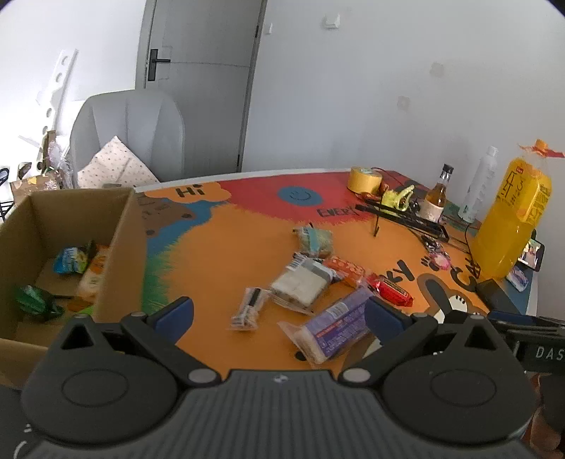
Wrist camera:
When the cardboard box at pixel <127, 247> and the point at <443, 301> are compared by camera distance, the farther is the point at <443, 301>.
Looking through the camera, the point at <300, 366> is about 22.9cm away.
Comparing the point at <114, 184> and the point at <203, 430>, the more distant object is the point at <114, 184>.
